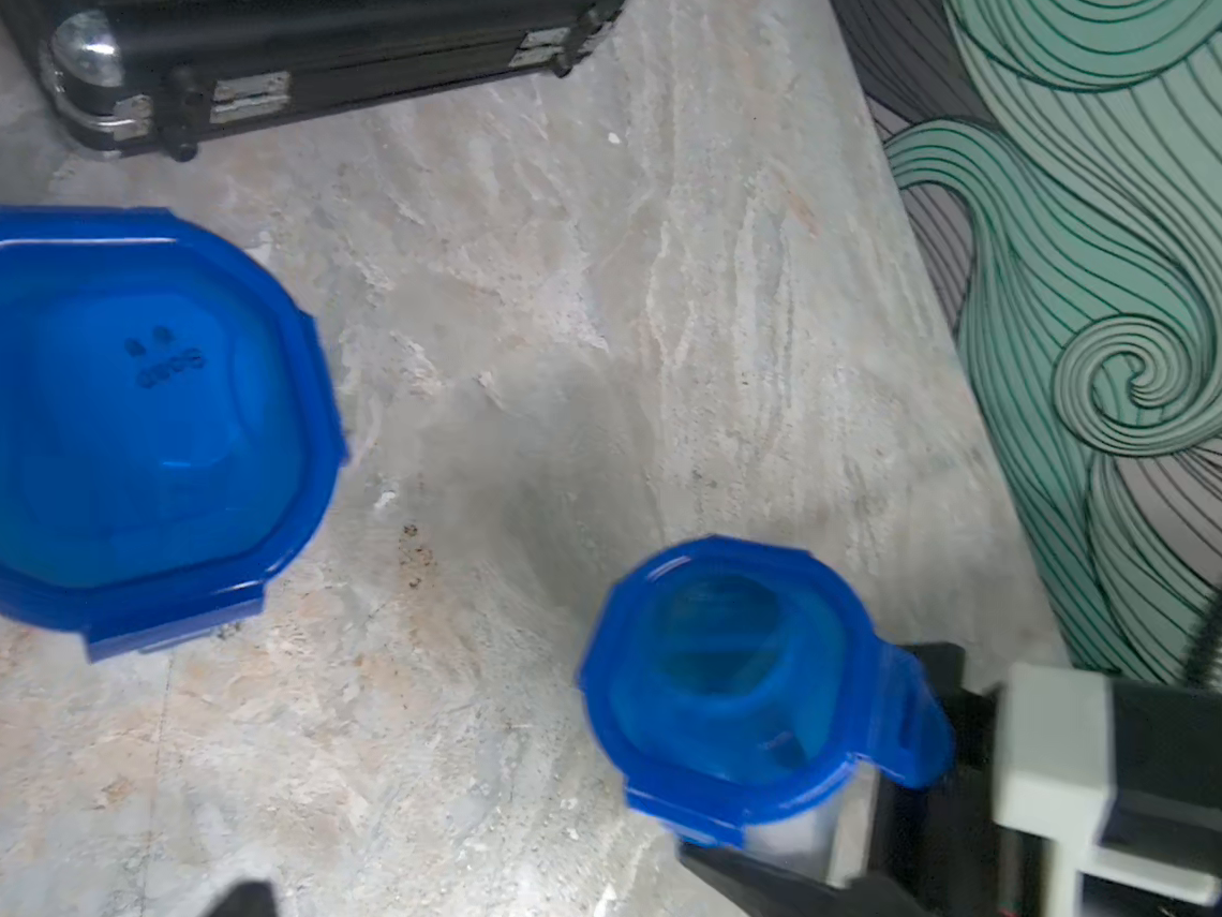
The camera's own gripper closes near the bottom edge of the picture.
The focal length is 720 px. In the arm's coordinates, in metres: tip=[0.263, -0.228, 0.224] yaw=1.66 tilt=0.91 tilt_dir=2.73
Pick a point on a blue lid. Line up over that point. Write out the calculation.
Blue lid: pixel (94, 420)
Where the gripper would land: (258, 792)
Offset right in the picture ≈ -0.063 m
Offset up in the picture ≈ 0.076 m
Picture right, in the arm's axes = (cos(yaw), sin(yaw)) = (cos(1.66), sin(1.66)) = (-0.089, 0.996)
Picture up, in the arm's axes = (-sin(yaw), cos(yaw)) = (-0.996, -0.089)
Move = offset right × picture right + offset up × picture up = -0.063 × (-0.089, 0.996) + 0.076 × (-0.996, -0.089) = (-0.070, -0.070) m
Goal = tip + move = (0.263, -0.228) + (-0.070, -0.070) = (0.193, -0.298) m
Distance to move = √((-0.070)² + (-0.070)²) = 0.099 m
Lined up before moving (within 0.02 m)? 0.099 ≥ 0.02, so no
